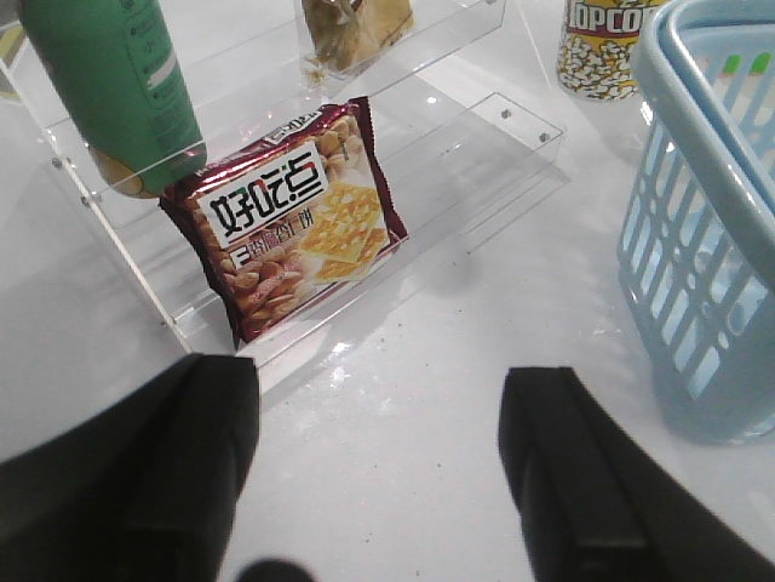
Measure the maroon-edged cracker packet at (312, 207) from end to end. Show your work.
Physical span ≈ 13.6 cm
Edge pixels: (204, 266), (381, 171)
Span in pixels = √((381 − 204)² + (266 − 171)²) = 201 px
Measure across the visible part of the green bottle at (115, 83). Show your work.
Physical span ≈ 6.3 cm
Edge pixels: (67, 108), (174, 54)
Span in pixels = √((174 − 67)² + (108 − 54)²) = 120 px
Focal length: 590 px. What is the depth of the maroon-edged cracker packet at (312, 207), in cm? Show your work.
Depth = focal length × physical span / span in pixels = 590 × 13.6 / 201 = 39.9 cm
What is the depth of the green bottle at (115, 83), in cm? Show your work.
Depth = focal length × physical span / span in pixels = 590 × 6.3 / 120 = 31.0 cm
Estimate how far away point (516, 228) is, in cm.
47.7
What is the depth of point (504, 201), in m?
0.496
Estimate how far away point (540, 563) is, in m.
0.086
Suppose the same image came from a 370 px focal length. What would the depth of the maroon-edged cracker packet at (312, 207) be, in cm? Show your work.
Depth = focal length × physical span / span in pixels = 370 × 13.6 / 201 = 25.0 cm
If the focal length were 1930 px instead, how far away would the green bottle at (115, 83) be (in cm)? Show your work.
Depth = focal length × physical span / span in pixels = 1930 × 6.3 / 120 = 101.3 cm
